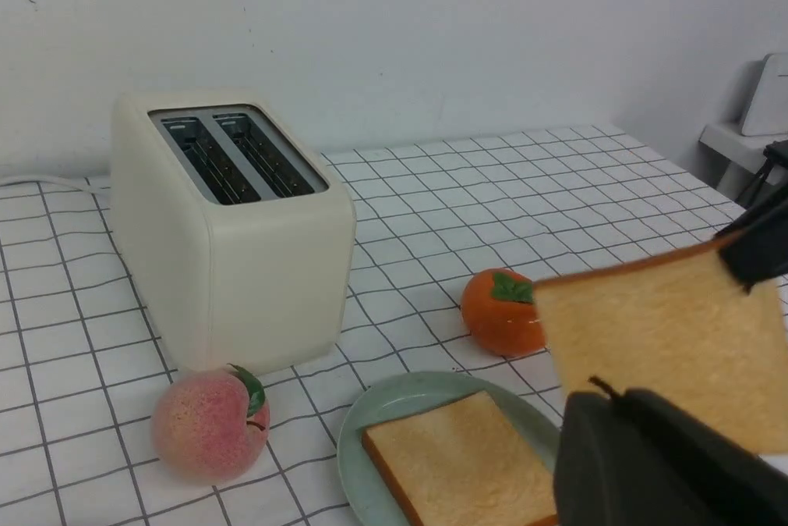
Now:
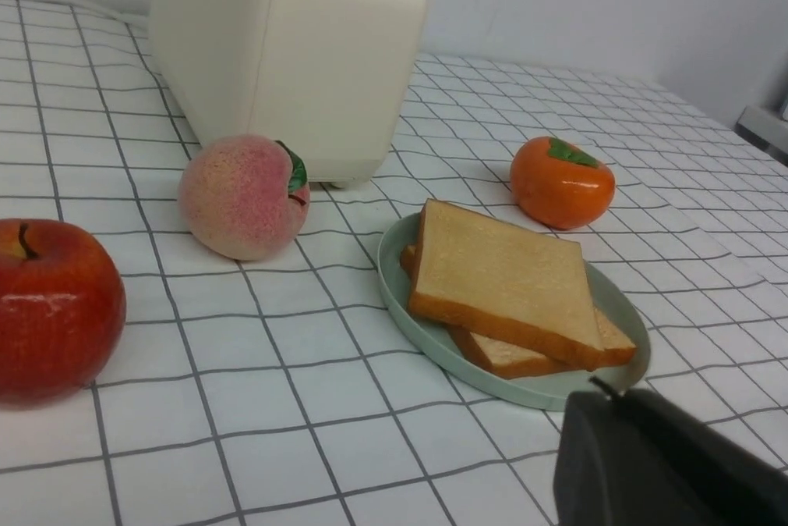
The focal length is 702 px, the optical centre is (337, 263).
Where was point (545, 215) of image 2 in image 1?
[497, 347]
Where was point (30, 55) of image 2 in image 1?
[6, 263]
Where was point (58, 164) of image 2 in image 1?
[43, 400]
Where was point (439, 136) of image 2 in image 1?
[397, 259]
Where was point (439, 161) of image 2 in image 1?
[397, 296]
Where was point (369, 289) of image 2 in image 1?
[333, 482]
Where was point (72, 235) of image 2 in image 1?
out of view
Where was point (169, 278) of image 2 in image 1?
[150, 518]
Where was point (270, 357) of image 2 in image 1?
out of view
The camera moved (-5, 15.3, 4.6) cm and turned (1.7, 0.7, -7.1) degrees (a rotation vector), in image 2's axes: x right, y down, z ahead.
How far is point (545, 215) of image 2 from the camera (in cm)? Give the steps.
Match in image 1: (497, 347)
Lens distortion: small
Without the rotation = (497, 347) rotated by (-1.7, -0.7, 7.1) degrees = (476, 387)
Parallax in y = 387 - 215 = 172 px
Pixels from centre = 387 - 263 = 124 px
Depth = (focal length * move down - pixels from centre * move ahead) / parallax = (702 * 15.3 - 124 * 4.6) / 172 = (10740.6 - 570.4) / 172 = 10170.2 / 172 = 59.1 cm
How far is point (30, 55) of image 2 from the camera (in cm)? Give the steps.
Match in image 1: (6, 263)
Lens distortion: small
Without the rotation = (6, 263) rotated by (-1.7, -0.7, 7.1) degrees = (-3, 242)
Parallax in y = 242 - 55 = 187 px
Pixels from centre = 242 - 263 = -21 px
Depth = (focal length * move down - pixels from centre * move ahead) / parallax = (702 * 15.3 - (-21) * 4.6) / 187 = (10740.6 - (-96.6)) / 187 = 10837.2 / 187 = 58.0 cm
